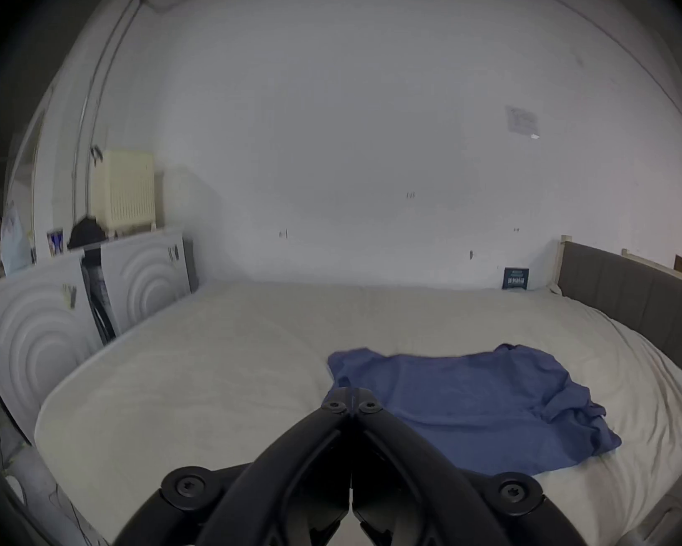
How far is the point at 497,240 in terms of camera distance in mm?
1076

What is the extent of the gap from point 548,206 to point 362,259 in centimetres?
113.7

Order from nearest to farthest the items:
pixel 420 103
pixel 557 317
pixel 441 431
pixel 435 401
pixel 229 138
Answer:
pixel 441 431 < pixel 435 401 < pixel 557 317 < pixel 420 103 < pixel 229 138

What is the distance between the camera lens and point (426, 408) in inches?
15.49

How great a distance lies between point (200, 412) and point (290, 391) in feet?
0.648

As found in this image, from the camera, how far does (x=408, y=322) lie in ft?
2.468

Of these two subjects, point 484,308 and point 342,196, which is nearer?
point 484,308

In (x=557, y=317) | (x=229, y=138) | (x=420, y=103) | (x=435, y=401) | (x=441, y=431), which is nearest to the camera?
(x=441, y=431)

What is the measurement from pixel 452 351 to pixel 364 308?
1.244ft

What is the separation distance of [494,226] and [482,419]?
1.044m

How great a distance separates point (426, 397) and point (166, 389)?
1.923 feet

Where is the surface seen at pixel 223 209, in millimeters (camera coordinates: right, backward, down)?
(-671, -1229, -366)

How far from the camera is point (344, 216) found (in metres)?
1.158

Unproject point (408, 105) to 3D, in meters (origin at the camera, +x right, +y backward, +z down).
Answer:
(0.324, -0.978, -0.851)

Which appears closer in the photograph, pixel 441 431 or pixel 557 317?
pixel 441 431

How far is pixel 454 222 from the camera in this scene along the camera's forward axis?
108.9 centimetres

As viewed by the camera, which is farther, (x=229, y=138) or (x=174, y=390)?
(x=229, y=138)

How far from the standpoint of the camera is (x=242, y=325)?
0.729 meters

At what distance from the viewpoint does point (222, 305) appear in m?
0.887

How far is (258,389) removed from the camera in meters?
0.451

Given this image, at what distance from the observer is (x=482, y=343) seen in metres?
0.599

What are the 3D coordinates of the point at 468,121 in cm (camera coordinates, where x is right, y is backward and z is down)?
(63.9, -95.0, -79.5)

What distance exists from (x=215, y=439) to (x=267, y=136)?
4.250 feet
